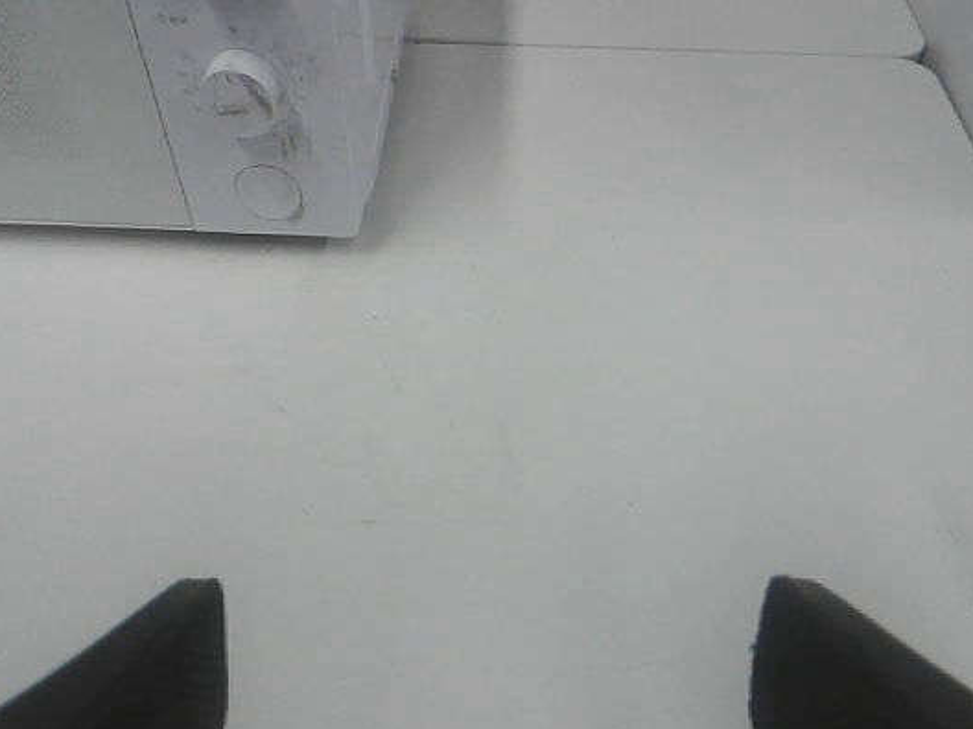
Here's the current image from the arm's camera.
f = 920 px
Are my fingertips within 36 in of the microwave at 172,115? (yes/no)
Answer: Yes
